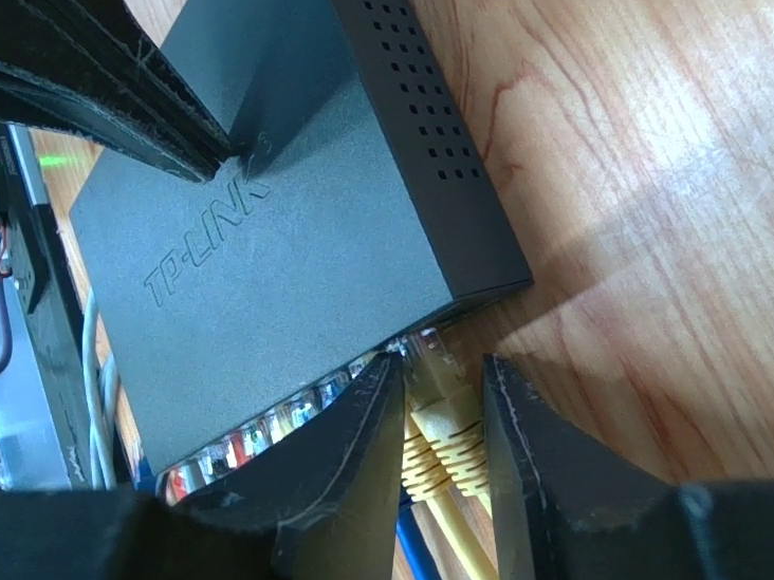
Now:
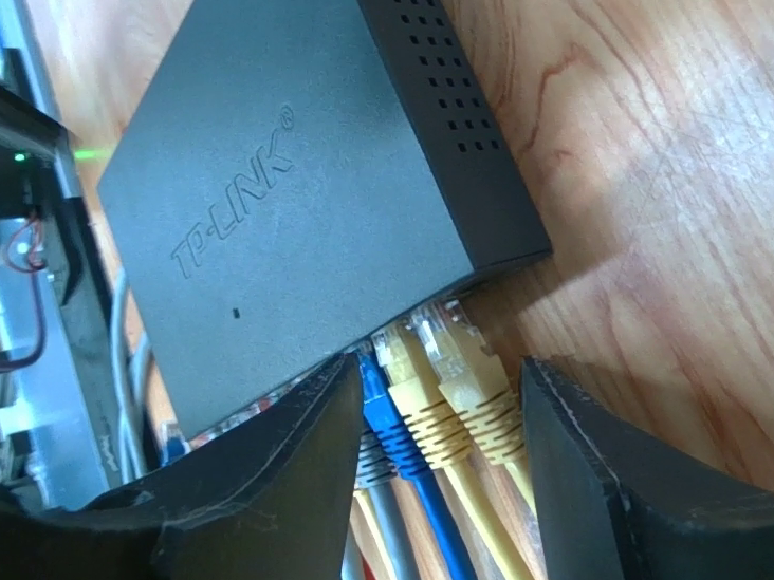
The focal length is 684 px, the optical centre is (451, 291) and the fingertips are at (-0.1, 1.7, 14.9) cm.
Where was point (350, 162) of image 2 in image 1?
[328, 188]
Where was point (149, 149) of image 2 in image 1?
[124, 174]
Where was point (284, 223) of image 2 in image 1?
[261, 250]
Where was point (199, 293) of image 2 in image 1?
[172, 321]
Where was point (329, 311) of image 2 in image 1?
[304, 340]
